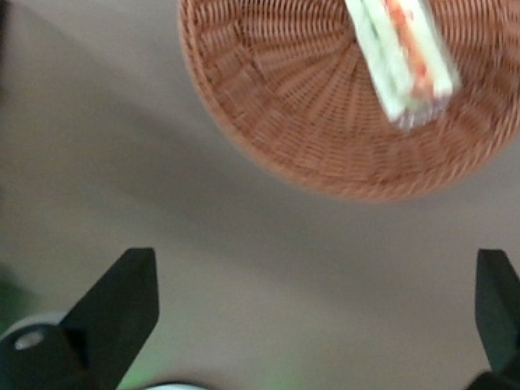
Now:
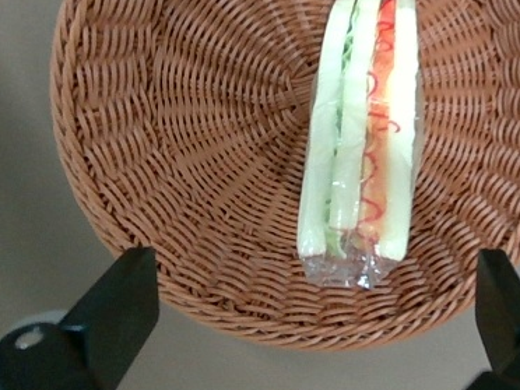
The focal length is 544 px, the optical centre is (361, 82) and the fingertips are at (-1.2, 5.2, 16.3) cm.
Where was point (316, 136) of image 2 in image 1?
[365, 46]
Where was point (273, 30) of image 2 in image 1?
out of view
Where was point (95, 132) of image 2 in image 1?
[220, 80]
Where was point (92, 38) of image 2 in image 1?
[203, 15]
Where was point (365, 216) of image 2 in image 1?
[416, 77]
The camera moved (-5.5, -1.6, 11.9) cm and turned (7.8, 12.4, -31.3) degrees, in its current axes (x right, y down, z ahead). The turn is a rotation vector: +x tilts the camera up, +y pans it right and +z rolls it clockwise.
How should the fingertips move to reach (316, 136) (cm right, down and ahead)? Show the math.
Same point in image 1: (365, 46)
Lens distortion: small
Without the rotation = (365, 46) rotated by (-7.8, -12.4, 31.3) degrees = (250, 92)
Parallax in x = 250 - 316 = -66 px
Pixels from centre = 250 - 361 = -111 px
Depth = (focal length * move right - pixels from centre * move ahead) / parallax = (544 * (-5.5) - (-111) * 11.9) / (-66) = (-2992 - (-1320.9)) / (-66) = -1671.1 / (-66) = 25.3 cm
Right of the camera = (x - centre x) * depth / focal length = (316 - 361) * 25.3 / 544 = -2.1 cm
Down from the camera = (y - centre y) * depth / focal length = (136 - 82) * 25.3 / 544 = 2.5 cm
From the fingertips = (right, down, depth) - fingertips = (-2.1, 2.5, 25.3) - (-1.2, 5.2, 16.3) = (-0.9, -2.7, 9.0) cm
If I closed now, would that point be between the fingertips? no
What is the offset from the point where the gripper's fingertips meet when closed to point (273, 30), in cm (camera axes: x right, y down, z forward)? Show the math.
Same point in image 1: out of view, so can't triangulate
Depth ≈ 33.1 cm
Right of the camera = (x - centre x) * depth / focal length = (273 - 361) * 33.1 / 544 = -5.4 cm
Down from the camera = (y - centre y) * depth / focal length = (30 - 82) * 33.1 / 544 = -3.2 cm
From the fingertips = (right, down, depth) - fingertips = (-5.4, -3.2, 33.1) - (-1.2, 5.2, 16.3) = (-4.2, -8.4, 16.8) cm
If I closed now, would that point be between the fingertips? no
